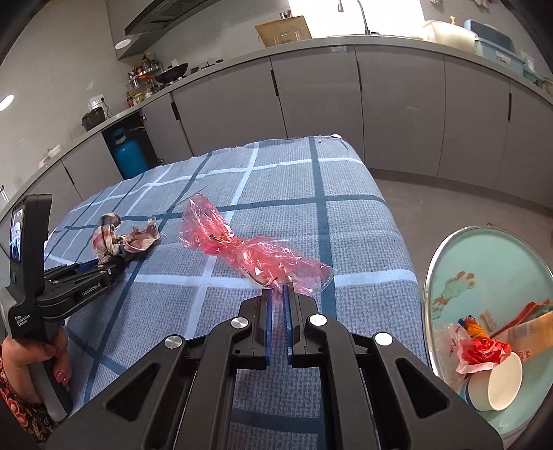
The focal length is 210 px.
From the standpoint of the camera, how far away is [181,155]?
1.599 metres

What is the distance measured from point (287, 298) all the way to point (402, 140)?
1.106 m

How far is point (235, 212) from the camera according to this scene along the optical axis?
25.2cm

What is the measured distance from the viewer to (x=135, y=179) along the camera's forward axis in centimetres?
46.6

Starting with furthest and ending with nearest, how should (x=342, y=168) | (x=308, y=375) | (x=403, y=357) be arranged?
(x=342, y=168) > (x=308, y=375) > (x=403, y=357)

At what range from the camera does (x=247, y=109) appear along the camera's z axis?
111.5cm

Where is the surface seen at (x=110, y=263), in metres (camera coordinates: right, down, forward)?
(-0.196, 0.044, 0.198)

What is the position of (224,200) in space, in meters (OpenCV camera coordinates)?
(-0.066, -0.035, 0.278)

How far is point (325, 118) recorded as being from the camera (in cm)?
98.0

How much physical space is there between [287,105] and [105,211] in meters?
0.992

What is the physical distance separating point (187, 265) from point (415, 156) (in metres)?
1.144

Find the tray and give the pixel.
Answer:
(432, 273)

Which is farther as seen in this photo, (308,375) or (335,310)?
(335,310)

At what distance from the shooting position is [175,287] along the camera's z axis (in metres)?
0.184

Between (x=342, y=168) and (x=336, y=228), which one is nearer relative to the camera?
(x=336, y=228)

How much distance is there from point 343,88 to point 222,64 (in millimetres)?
695

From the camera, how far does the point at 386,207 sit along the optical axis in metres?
0.215

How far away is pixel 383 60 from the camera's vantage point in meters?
0.638
